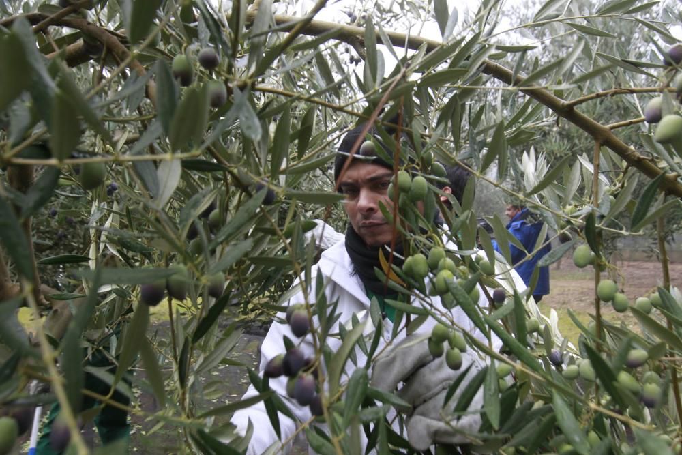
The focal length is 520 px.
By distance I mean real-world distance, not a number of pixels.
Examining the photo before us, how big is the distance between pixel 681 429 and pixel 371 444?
1.07 ft

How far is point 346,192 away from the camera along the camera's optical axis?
1186 millimetres

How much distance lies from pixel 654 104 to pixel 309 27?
0.44 m

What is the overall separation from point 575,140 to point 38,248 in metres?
5.28

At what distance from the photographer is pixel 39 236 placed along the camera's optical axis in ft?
10.5

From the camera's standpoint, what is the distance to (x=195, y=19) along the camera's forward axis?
74cm

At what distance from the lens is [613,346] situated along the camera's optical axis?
73cm

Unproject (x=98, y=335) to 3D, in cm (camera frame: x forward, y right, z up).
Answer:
(94, -43, -19)

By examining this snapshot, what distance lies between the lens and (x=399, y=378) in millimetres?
738

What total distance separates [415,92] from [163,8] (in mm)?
339

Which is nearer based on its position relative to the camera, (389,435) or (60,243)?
(389,435)

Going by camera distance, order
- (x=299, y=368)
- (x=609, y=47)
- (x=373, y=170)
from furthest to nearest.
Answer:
(x=609, y=47)
(x=373, y=170)
(x=299, y=368)

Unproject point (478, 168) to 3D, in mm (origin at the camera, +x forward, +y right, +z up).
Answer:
(755, 198, 86)

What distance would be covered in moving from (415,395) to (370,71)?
17.9 inches

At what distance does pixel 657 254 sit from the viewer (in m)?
6.61

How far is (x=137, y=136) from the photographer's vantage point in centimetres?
75

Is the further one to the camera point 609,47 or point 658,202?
point 609,47

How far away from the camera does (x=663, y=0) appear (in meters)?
1.03

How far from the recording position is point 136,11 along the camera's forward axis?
395 millimetres

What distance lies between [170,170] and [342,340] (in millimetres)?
269

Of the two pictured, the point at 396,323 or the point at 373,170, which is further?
the point at 373,170

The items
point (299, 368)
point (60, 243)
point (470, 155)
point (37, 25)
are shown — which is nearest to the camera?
point (299, 368)

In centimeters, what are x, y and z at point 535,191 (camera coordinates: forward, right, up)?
(73, 27, 5)
